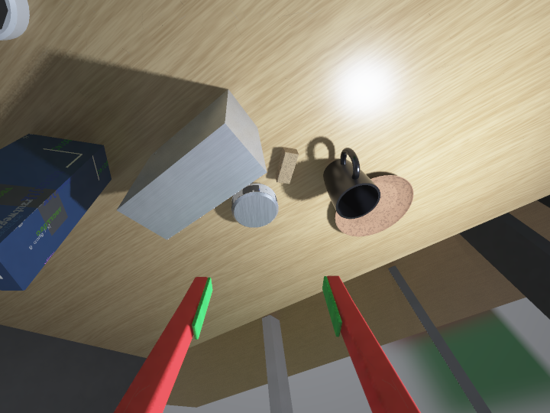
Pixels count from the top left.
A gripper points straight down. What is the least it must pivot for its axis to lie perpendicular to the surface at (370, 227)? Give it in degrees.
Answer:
25 degrees.
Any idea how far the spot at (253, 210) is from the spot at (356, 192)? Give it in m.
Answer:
0.188 m.
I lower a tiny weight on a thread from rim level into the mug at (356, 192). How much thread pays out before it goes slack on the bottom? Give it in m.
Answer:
0.080 m.
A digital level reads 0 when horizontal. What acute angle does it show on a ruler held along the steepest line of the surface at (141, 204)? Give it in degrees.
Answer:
0 degrees.
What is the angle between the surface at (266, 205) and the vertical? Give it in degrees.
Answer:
90 degrees.
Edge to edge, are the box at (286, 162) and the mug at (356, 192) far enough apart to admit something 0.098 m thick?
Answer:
No.
